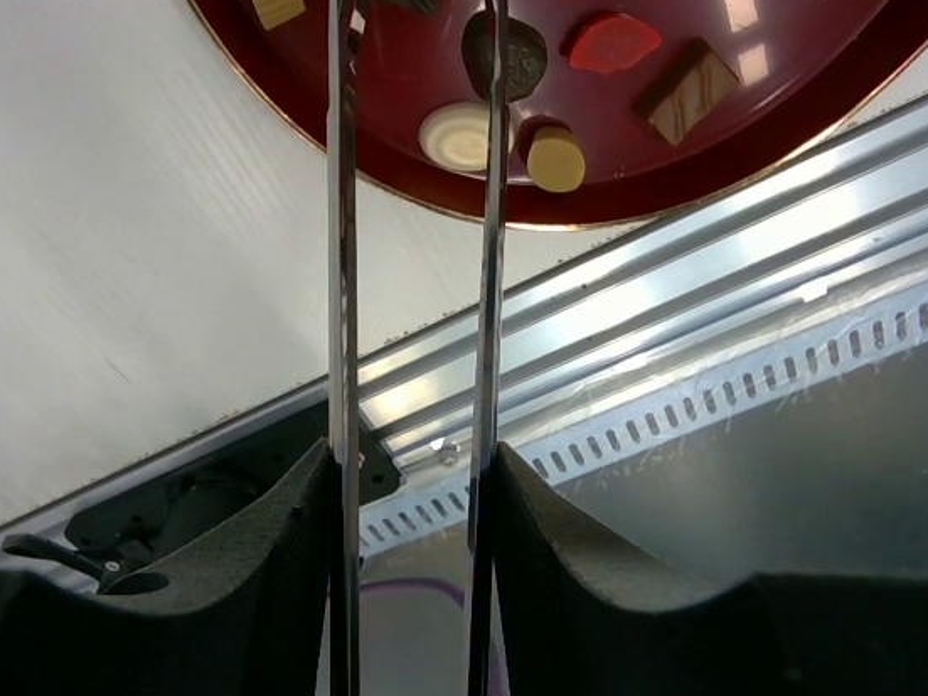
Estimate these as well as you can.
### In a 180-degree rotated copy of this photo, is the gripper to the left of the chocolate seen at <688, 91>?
no

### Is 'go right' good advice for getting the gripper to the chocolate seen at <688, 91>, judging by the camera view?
yes

